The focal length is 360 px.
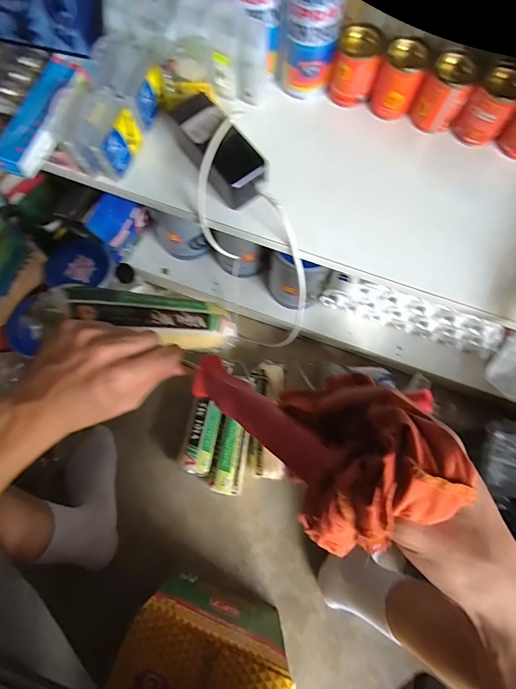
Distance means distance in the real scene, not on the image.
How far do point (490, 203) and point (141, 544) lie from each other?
760 millimetres

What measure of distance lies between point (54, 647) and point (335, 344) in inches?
23.49

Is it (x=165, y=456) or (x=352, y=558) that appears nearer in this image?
(x=352, y=558)

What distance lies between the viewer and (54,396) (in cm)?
27.5

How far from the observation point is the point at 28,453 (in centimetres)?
27.7

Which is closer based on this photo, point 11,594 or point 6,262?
point 11,594

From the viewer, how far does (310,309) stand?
2.453 ft

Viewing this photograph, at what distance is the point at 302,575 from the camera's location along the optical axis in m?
0.64

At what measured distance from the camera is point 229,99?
19.00 inches

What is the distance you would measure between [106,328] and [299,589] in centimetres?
58.8

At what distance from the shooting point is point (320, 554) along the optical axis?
2.096 ft

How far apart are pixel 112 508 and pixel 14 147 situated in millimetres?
552

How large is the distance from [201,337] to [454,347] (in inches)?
20.54

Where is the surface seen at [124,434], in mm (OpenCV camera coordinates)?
(-253, 171, 686)

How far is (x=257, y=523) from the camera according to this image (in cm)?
66.4

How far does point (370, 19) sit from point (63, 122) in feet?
1.31

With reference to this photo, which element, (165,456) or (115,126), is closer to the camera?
(115,126)

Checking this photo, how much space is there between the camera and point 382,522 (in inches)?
6.77

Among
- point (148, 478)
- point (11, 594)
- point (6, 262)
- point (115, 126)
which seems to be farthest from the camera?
point (148, 478)

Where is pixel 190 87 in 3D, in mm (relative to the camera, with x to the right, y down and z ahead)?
(-86, -324, 456)

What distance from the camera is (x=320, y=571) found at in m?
0.63

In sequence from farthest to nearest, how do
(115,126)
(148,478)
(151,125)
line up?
(148,478)
(151,125)
(115,126)

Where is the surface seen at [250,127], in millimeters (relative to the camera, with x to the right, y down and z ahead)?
(-10, -302, 504)
